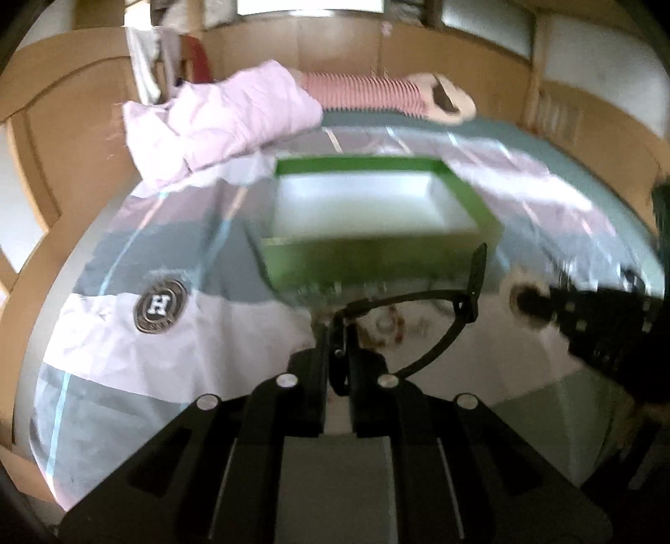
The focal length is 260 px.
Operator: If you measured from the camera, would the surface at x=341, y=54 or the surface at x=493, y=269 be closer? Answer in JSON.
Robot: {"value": "surface at x=493, y=269"}
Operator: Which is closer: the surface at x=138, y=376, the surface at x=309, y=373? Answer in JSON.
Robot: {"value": "surface at x=309, y=373"}
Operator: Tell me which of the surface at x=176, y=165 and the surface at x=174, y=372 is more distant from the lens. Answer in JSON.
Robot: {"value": "surface at x=176, y=165"}
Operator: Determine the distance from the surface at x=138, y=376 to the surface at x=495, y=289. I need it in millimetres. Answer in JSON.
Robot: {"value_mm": 424}
